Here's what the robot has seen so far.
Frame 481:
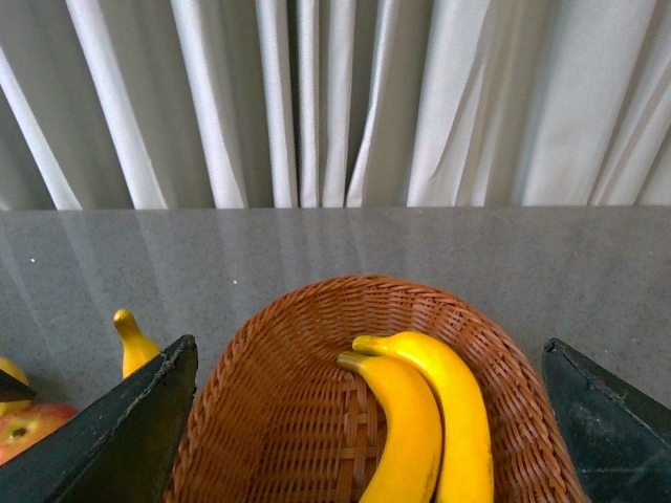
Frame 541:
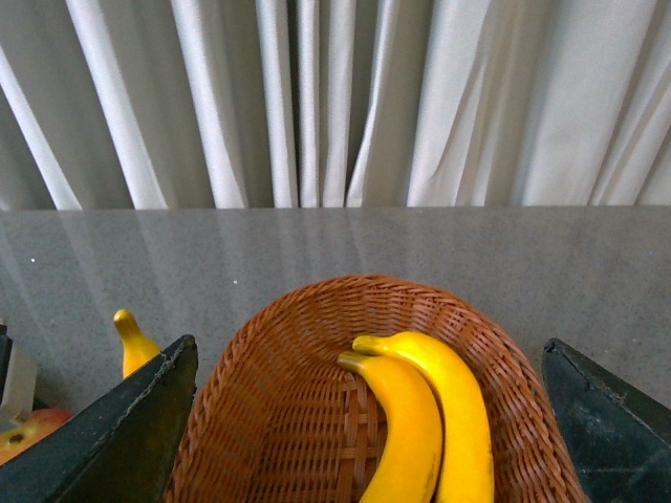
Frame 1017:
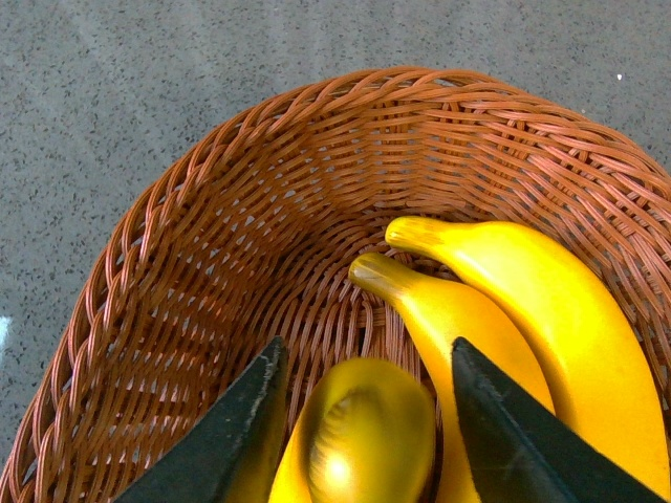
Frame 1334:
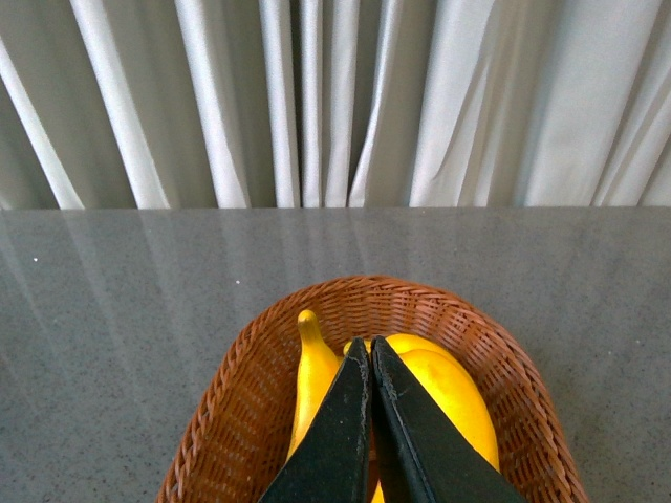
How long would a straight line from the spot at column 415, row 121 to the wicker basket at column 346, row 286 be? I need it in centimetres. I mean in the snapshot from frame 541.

34

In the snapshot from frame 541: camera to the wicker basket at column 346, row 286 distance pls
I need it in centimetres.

40

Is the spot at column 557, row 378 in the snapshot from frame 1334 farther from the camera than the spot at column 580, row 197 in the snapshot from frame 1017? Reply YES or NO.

YES.

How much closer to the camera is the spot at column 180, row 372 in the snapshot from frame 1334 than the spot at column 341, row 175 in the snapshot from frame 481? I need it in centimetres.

25

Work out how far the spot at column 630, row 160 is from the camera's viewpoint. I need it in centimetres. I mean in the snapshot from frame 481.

62

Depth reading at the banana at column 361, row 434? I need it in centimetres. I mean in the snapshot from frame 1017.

9

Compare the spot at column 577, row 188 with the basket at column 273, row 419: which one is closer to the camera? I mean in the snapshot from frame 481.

basket at column 273, row 419

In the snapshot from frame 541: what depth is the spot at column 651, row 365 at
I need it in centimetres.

40

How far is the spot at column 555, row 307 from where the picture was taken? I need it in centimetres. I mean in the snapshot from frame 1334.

47

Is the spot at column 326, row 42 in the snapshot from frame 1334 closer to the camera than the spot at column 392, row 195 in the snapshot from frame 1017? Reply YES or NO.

NO.

